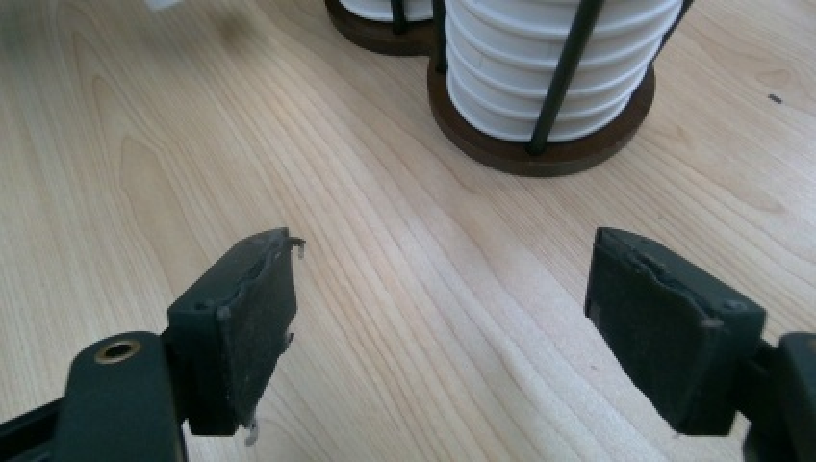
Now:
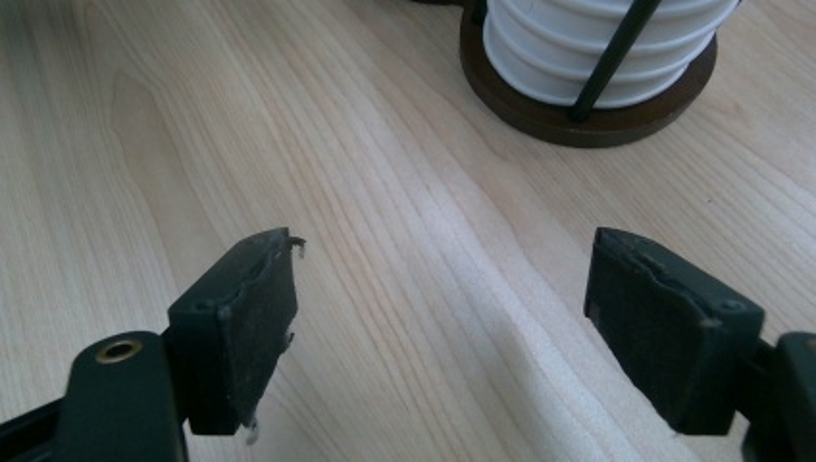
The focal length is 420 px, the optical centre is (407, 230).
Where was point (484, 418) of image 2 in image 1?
[466, 430]
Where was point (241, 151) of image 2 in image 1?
[237, 201]
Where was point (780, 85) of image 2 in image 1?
[716, 108]
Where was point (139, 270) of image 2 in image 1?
[150, 315]
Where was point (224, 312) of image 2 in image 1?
on the gripper
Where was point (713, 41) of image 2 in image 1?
[648, 74]
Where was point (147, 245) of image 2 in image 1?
[157, 292]
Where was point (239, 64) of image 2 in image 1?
[232, 122]
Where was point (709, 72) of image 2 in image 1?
[649, 101]
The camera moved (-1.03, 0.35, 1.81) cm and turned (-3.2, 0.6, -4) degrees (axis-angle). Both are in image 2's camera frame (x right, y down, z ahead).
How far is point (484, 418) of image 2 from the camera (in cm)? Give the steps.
Match in image 1: (466, 430)
Lens distortion: small
Corrected for the turn = (466, 430) rotated by (3.2, -0.6, 4) degrees = (447, 405)
Parallax in x = 447 − 484 = -37 px
Pixels from centre = 447 − 407 = 40 px
Depth = (focal length × move right − pixels from centre × move ahead) ÷ parallax = (420 × (-1.03) − 40 × 1.81) ÷ (-37) = (-432.6 − 72.4) ÷ (-37) = -505 ÷ (-37) = 13.6 cm
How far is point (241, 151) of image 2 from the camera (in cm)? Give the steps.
Match in image 1: (237, 201)
Lens distortion: small
Corrected for the turn = (237, 201) rotated by (3.2, -0.6, 4) degrees = (234, 165)
Parallax in y = 165 − 151 = 14 px
Pixels from centre = 165 − 230 = -65 px
Depth = (focal length × move down − pixels from centre × move ahead) ÷ parallax = (420 × 0.35 − (-65) × 1.81) ÷ 14 = (147 − (-117.65)) ÷ 14 = 264.65 ÷ 14 = 18.9 cm
